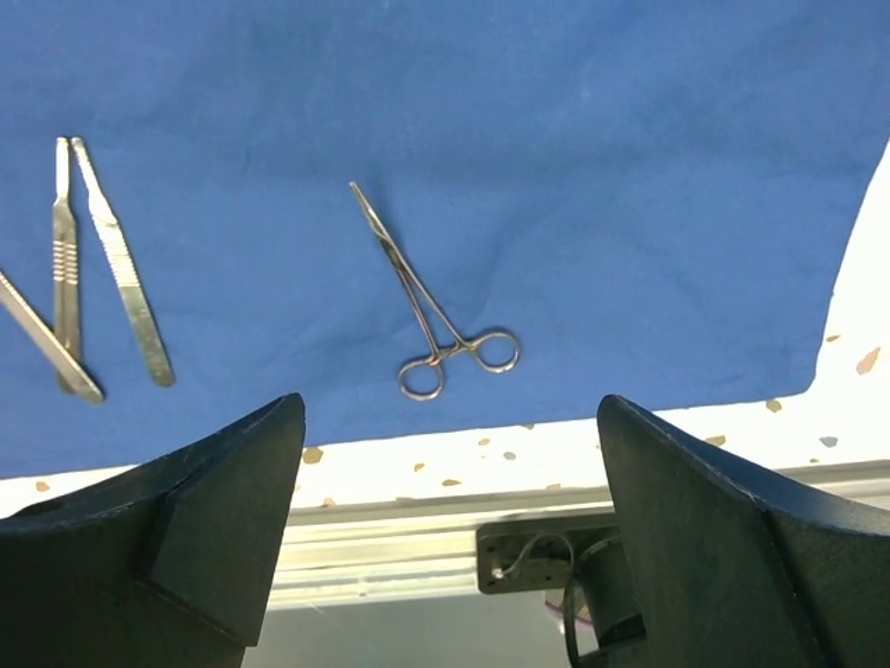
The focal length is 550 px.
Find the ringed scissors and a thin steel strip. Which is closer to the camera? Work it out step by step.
Ringed scissors: at (470, 347), depth ~ 27.7 cm
Thin steel strip: at (109, 230), depth ~ 23.4 cm
Compare the depths: 23.4 < 27.7
Answer: thin steel strip
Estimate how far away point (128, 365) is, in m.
0.274
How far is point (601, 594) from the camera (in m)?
0.340
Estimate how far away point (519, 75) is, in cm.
20.9
